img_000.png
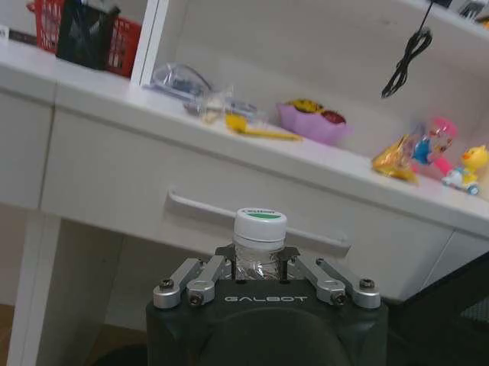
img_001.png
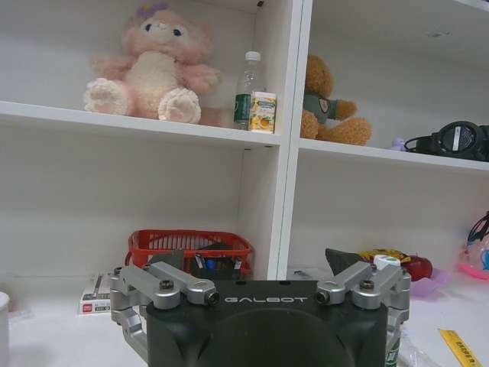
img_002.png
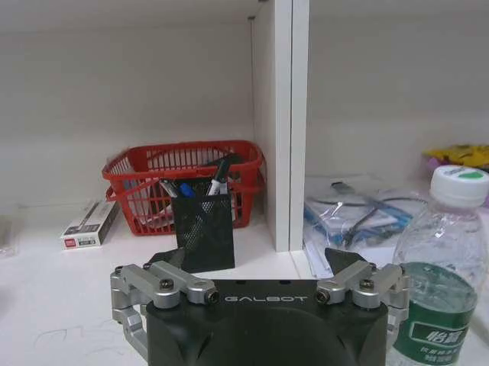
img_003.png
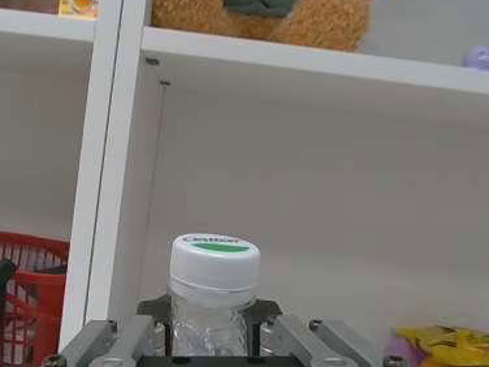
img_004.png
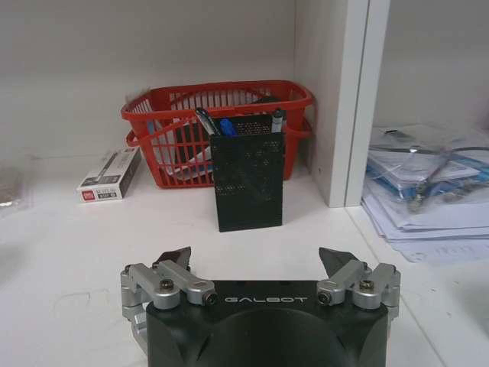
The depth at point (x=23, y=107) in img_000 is 30.8 cm.
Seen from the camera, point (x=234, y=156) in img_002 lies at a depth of 58.1 cm.
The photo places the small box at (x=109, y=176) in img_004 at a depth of 42.8 cm.
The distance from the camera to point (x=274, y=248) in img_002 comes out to 43.8 cm.
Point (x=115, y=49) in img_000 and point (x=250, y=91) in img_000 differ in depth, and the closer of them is point (x=115, y=49) in img_000.
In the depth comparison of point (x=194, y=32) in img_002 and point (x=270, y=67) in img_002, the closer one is point (x=270, y=67) in img_002.
